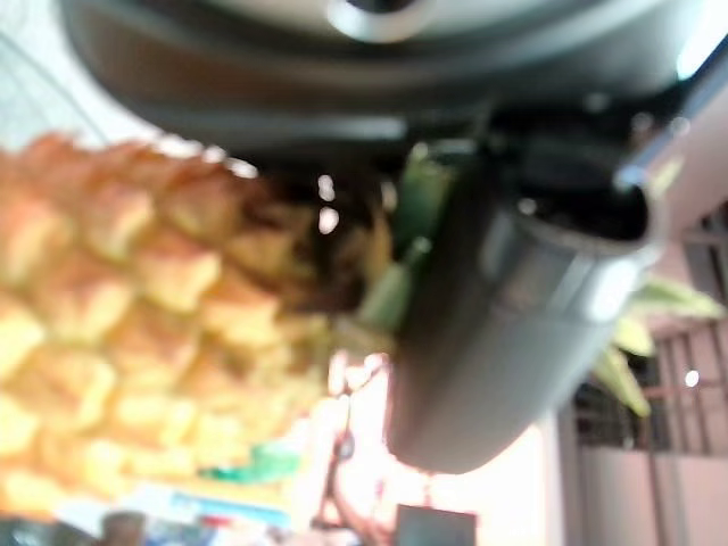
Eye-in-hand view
(1) How far apart are the spot at pixel <60, 302> and the spot at pixel <623, 266> in real space, point to point?
Solution: 9.8 cm.
(2) The spot at pixel <623, 266> or the spot at pixel <140, 346>: which one is farther away from the camera?
Solution: The spot at pixel <140, 346>.
(3) The spot at pixel <373, 337> from the spot at pixel <23, 337>, distance?
Solution: 7.0 cm.
(4) The spot at pixel <373, 337> — depth?
Solution: 7.8 cm.
(5) How far does the spot at pixel <328, 303> sit from the spot at pixel <413, 422>?
Solution: 3.2 cm.
(6) Estimate the camera's range to the spot at pixel <328, 303>.
Solution: 7.8 cm.
(7) Estimate how far from the lens the spot at pixel <413, 422> is.
Solution: 7.3 cm.
